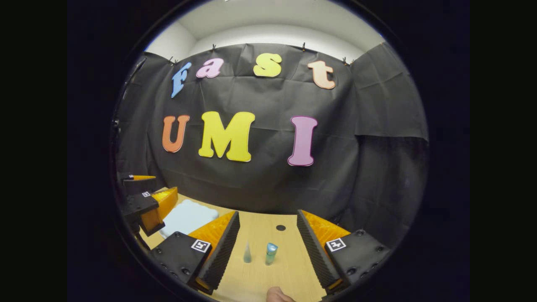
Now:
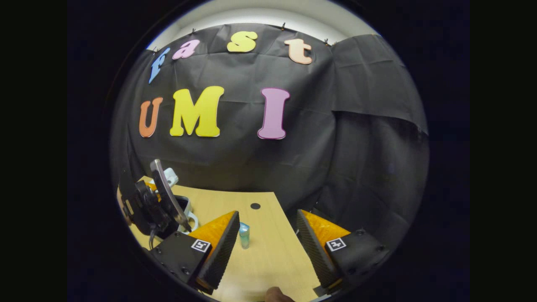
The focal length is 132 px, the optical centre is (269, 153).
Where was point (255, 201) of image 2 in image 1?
[280, 223]
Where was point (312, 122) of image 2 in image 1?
[338, 148]
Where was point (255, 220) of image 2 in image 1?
[279, 241]
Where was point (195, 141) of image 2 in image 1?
[225, 163]
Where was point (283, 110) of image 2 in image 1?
[312, 137]
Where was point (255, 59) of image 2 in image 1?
[282, 85]
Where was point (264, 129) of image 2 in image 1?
[294, 157]
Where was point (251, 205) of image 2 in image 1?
[276, 227]
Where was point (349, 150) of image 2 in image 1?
[371, 174]
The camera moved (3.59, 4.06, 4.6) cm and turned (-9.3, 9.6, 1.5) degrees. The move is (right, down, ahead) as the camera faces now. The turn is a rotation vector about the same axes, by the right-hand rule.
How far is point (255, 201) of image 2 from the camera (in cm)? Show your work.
Match in image 1: (280, 223)
Lens distortion: too large to triangulate
Depth by eye ≈ 67.9 cm
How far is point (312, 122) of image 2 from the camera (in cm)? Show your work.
Match in image 1: (338, 148)
Lens distortion: too large to triangulate
Depth by eye ≈ 79.1 cm
